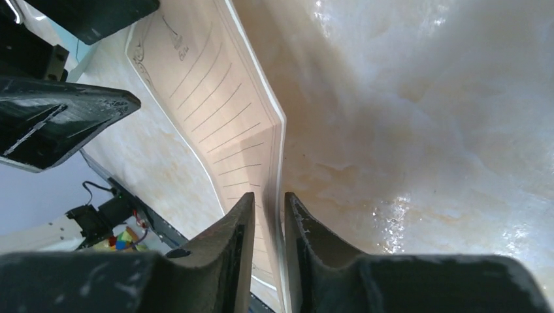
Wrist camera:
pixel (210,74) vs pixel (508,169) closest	pixel (508,169)
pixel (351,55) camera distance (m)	0.12
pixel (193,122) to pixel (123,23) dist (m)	0.09
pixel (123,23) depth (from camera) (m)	0.20
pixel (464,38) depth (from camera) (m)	0.09
